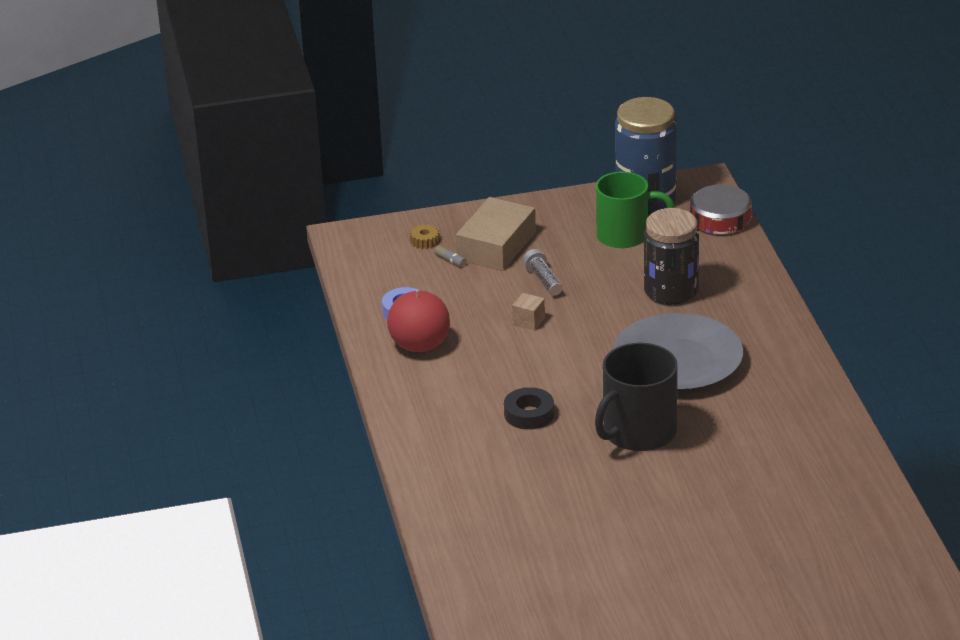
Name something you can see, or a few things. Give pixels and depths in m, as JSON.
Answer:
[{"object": "jar", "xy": [648, 145], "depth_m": 3.590}, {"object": "gear", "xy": [424, 236], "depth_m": 3.606}]

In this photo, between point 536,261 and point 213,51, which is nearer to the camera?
point 536,261

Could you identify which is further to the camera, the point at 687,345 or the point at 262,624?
the point at 262,624

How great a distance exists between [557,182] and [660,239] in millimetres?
2028

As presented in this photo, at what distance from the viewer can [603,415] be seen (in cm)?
317.4

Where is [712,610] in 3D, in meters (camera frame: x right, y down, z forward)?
(0.266, 0.332, 2.977)

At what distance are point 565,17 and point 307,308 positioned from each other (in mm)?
1264

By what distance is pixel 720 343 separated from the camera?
11.098 feet

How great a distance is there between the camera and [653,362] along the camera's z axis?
3.25 meters

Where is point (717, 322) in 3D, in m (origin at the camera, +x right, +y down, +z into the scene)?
(0.311, 0.003, 3.407)

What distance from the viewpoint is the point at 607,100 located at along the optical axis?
5.70m

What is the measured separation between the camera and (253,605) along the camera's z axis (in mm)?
2366

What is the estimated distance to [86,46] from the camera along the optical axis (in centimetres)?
592.2

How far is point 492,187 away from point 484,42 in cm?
61.9

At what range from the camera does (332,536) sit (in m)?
4.52

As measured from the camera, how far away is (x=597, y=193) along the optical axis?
3.57 meters

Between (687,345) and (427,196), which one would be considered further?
(427,196)

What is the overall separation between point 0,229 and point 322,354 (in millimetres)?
835
